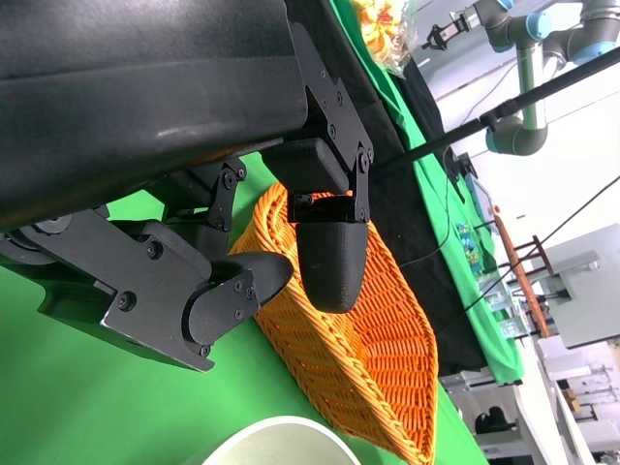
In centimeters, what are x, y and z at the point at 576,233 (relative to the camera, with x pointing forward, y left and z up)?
(185.1, -128.0, -0.3)

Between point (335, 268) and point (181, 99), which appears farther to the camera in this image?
point (335, 268)

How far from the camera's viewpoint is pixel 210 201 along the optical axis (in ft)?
0.505

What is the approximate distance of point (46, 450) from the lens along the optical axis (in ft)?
0.621

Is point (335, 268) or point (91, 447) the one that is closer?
point (335, 268)

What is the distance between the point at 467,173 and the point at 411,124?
2.611 feet

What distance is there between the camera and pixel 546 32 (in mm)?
1112

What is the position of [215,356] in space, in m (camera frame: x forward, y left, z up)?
(0.298, 0.079, -0.097)

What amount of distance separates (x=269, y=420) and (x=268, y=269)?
0.113m

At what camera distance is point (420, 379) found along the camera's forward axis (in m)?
0.440

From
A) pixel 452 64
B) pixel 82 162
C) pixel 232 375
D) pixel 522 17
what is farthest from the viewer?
pixel 452 64

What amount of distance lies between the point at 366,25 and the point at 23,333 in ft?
2.522

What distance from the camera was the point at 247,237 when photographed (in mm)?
300

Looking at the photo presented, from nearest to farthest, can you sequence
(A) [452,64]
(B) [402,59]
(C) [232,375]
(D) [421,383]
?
(C) [232,375] → (D) [421,383] → (B) [402,59] → (A) [452,64]

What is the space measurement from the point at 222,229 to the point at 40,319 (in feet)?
0.439

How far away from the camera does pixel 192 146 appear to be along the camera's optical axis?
7.6 centimetres

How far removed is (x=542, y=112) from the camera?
1251 mm

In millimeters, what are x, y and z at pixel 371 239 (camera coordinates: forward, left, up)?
(456, -66, -8)

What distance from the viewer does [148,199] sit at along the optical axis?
300 millimetres

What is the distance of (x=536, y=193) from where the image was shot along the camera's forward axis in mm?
1840

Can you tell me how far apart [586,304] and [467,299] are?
623 mm

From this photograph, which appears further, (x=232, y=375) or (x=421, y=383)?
(x=421, y=383)

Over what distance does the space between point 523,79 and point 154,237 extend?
140.0cm
